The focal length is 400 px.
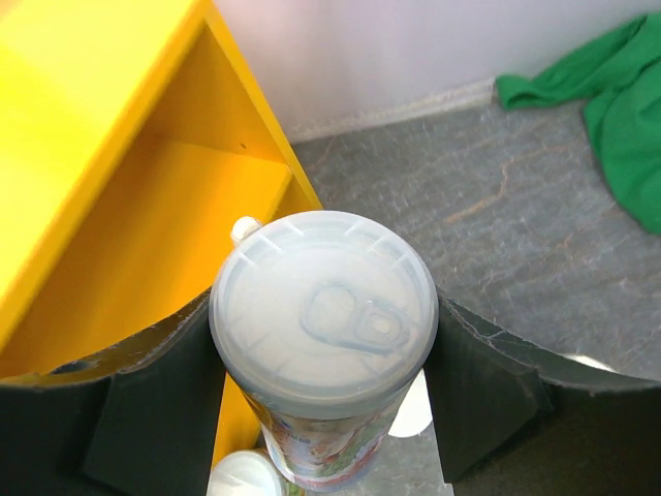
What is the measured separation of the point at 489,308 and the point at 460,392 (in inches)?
14.98

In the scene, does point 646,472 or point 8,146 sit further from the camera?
point 8,146

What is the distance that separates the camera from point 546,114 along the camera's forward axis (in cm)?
52.2

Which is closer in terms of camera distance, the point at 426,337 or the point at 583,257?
the point at 426,337

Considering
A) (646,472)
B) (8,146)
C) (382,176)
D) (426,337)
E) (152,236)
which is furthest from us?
(382,176)

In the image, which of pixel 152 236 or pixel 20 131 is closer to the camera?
pixel 20 131

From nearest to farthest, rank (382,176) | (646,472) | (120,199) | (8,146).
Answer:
1. (646,472)
2. (8,146)
3. (120,199)
4. (382,176)

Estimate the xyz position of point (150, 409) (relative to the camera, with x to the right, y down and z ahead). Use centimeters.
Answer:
(-3.3, 3.0, 7.4)

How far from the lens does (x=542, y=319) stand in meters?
0.430

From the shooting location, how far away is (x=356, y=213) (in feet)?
1.748

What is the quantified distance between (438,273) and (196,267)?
27.9cm

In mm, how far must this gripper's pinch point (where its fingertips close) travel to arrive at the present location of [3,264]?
138

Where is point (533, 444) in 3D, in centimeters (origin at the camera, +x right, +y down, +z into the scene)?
(3.3, 3.2, 6.5)

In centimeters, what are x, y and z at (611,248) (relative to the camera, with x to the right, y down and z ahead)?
(31.1, -0.1, 44.1)

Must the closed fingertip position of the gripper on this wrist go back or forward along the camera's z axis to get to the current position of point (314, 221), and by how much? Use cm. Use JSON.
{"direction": "back", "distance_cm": 2.1}

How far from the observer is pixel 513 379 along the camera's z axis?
2.76 inches

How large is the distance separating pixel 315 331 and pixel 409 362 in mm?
26

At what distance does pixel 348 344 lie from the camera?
107 millimetres

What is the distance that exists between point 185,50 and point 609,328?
0.457 meters

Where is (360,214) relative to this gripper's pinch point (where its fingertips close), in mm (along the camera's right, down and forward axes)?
(42, -63, 382)

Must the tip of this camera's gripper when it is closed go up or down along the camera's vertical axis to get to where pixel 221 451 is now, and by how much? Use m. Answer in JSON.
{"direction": "down", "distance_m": 0.175}

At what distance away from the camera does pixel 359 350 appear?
0.106 meters

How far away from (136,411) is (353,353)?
54 mm

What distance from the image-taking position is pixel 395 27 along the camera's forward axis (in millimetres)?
457

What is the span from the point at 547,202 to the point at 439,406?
440mm

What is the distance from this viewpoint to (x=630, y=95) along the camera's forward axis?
44.5 centimetres

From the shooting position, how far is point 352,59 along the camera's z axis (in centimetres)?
49.1
